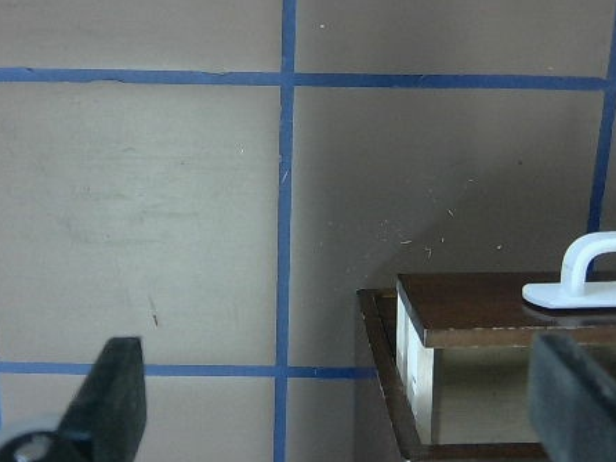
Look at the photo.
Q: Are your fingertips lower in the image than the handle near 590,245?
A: yes
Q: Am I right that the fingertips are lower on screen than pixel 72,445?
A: no
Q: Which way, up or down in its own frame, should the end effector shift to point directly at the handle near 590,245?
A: down
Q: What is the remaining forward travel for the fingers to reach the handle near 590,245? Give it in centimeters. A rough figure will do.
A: roughly 18cm
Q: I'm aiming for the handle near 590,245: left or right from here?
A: right
